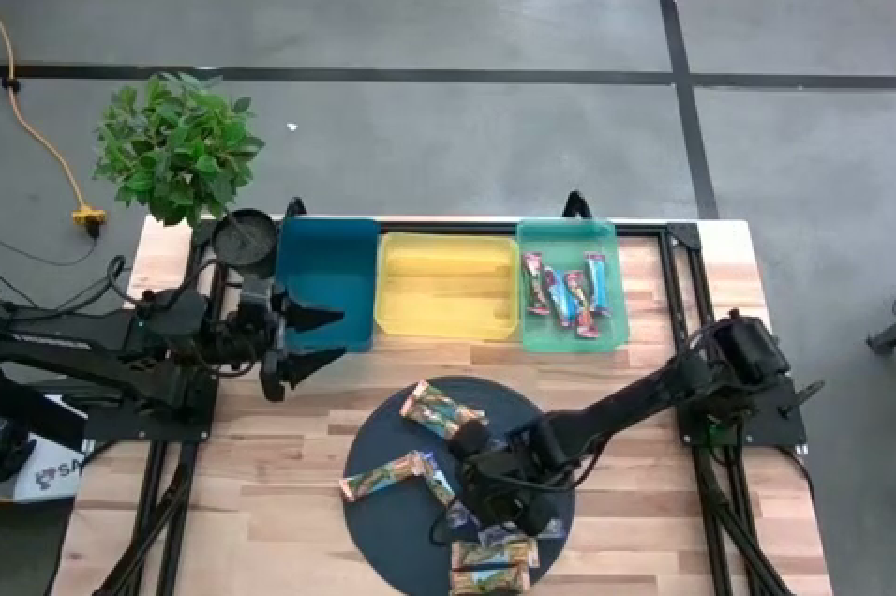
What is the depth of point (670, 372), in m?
0.673
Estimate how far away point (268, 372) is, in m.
0.673
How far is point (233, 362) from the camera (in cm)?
74.5
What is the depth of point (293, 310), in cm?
78.8
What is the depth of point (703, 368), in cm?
66.0
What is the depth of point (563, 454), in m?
0.726
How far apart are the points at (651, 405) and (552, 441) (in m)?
0.127
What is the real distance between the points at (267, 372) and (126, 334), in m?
0.198
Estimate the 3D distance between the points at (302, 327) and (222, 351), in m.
0.116
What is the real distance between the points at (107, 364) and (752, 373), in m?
0.859
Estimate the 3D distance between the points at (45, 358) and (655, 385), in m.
0.800
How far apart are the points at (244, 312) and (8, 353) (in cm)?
36.0
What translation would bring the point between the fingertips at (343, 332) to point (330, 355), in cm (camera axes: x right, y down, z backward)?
-1.1, 2.7, 3.5
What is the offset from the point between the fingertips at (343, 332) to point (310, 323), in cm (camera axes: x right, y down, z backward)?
-5.0, -1.2, -3.4
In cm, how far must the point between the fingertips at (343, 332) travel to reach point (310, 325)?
6.3
